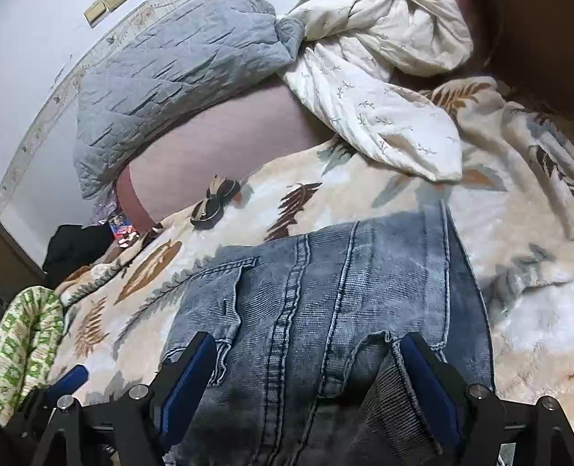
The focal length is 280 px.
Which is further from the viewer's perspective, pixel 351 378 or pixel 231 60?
pixel 231 60

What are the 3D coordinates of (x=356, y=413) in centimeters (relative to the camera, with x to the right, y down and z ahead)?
(3.1, 8.2, 10.4)

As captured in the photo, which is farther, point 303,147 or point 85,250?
point 85,250

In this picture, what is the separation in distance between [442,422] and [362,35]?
0.562 metres

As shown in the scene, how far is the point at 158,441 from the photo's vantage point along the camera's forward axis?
0.053 metres

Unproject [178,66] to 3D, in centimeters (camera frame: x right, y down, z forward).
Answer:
(-22.1, -33.8, 45.1)

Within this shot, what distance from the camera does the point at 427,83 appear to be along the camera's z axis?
42.9 cm

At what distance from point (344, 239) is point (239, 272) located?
0.280 ft

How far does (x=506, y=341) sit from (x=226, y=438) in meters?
0.180

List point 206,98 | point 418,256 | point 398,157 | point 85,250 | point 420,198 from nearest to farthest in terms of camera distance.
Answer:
point 418,256 < point 420,198 < point 398,157 < point 206,98 < point 85,250

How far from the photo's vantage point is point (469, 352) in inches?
5.07

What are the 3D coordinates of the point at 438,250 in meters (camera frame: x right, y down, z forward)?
(0.098, 0.010, 0.159)

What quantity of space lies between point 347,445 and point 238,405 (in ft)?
0.225

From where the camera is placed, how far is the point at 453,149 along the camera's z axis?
0.280m

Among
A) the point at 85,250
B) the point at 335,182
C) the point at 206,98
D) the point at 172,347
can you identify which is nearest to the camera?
the point at 172,347

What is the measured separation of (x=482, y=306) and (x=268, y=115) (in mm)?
482

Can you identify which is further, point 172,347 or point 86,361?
point 86,361

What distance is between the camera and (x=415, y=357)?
0.085m

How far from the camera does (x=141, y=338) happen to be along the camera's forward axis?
31.8cm

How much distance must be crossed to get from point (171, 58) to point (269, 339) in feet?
1.892

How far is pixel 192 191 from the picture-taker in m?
0.564

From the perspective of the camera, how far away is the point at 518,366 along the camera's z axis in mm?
107

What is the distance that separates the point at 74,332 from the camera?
431 mm
